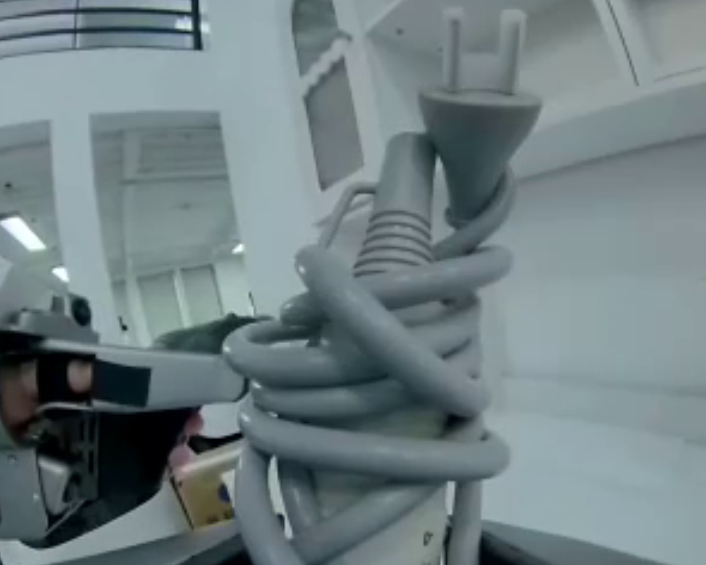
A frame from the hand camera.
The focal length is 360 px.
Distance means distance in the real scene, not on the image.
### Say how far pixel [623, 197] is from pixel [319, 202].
The distance separating pixel [623, 197] and pixel [319, 202] is roughly 60.3 centimeters.

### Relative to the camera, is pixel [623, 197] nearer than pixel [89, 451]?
no

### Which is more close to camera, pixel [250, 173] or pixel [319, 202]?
Measured from the camera, the closer of pixel [250, 173] and pixel [319, 202] is pixel [319, 202].

